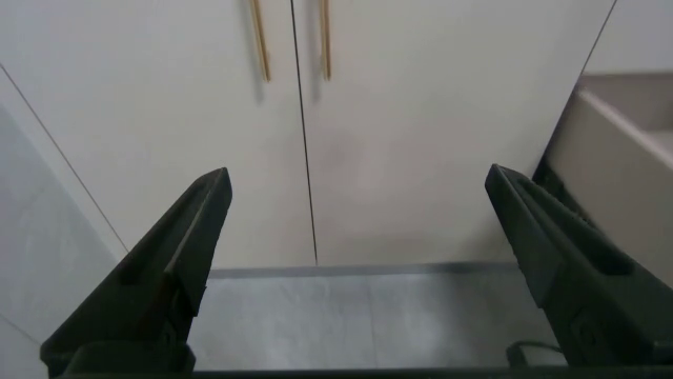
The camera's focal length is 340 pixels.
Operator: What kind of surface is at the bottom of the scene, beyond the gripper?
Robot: A grey tiled floor
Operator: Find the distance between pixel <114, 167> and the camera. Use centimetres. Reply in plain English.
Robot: The depth of pixel <114, 167> is 57.0 cm.
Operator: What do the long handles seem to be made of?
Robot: They seem to be made of gold-coloured metal.
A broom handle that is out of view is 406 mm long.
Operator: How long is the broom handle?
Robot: 406 mm
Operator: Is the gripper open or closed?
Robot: The gripper is open, with its two fingers spread wide apart.
